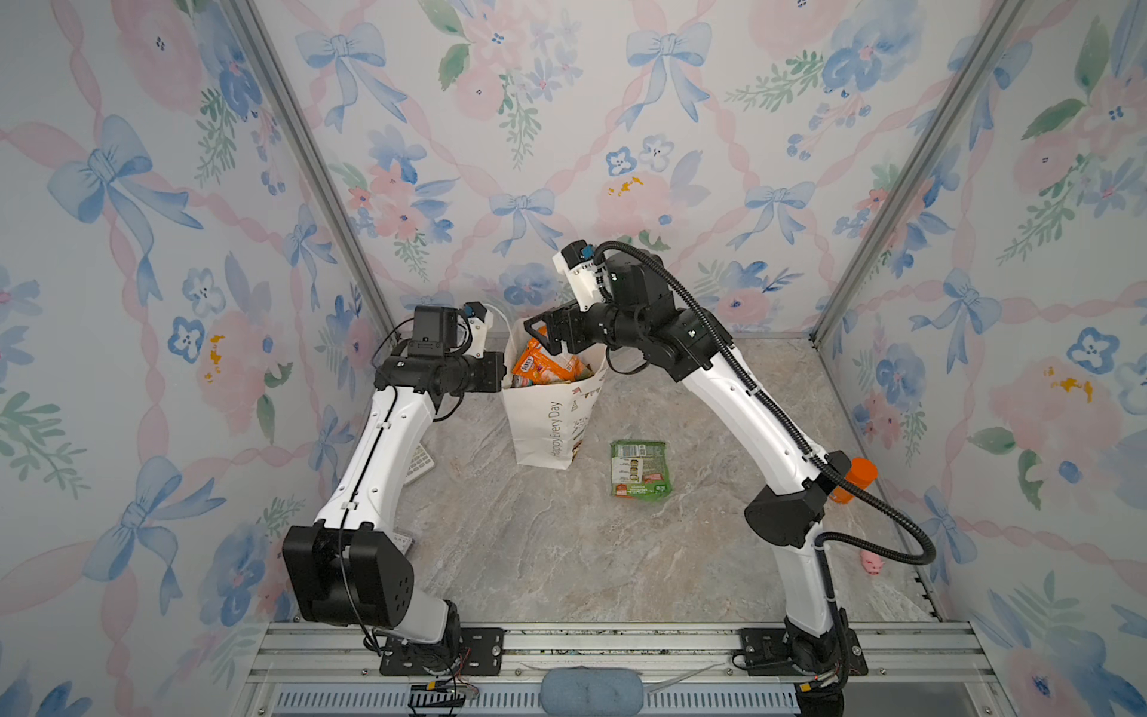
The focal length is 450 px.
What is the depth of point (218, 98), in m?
0.671
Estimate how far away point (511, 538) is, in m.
0.884
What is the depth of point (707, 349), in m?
0.514
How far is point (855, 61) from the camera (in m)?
0.779
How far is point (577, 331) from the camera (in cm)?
62.5
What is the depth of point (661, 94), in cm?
82.4
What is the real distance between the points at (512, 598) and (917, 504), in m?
0.826
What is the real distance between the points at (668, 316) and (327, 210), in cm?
80.3
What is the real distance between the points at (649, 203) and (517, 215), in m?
0.294
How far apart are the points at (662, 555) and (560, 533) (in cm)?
20.4
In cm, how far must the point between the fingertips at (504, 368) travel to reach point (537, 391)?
8.2
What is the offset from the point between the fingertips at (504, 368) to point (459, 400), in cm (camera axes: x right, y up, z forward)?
-5.4, -5.3, -11.1
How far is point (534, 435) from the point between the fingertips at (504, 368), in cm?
15.3
